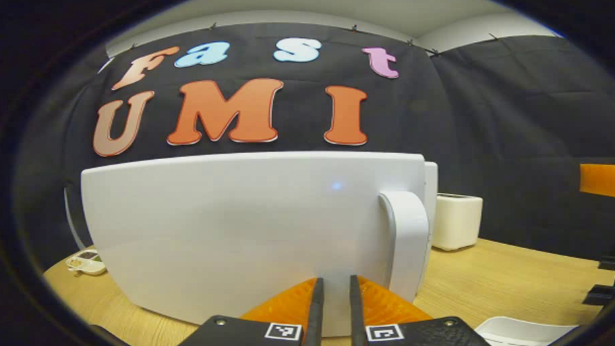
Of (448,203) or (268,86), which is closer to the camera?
(448,203)

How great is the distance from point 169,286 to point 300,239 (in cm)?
14.3

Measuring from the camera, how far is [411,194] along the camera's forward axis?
0.133m

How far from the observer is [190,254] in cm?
14.2

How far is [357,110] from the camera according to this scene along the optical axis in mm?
691

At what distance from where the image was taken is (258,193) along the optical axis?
0.460 feet

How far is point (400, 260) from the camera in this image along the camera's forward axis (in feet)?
0.388

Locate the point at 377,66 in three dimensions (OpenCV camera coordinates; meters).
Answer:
(0.256, -0.483, 0.717)

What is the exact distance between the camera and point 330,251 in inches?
5.48

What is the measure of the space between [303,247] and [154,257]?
0.140m

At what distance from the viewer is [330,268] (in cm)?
13.9

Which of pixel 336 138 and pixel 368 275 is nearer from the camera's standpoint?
pixel 368 275

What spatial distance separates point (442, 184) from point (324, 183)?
1.992ft

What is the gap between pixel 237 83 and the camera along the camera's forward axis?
0.703 metres

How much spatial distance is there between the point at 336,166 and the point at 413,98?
2.286 feet

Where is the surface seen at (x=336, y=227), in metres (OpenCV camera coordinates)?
(0.019, 0.042, 0.139)

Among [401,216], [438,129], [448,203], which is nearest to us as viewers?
[401,216]

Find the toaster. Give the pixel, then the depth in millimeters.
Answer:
(456, 222), 342 millimeters
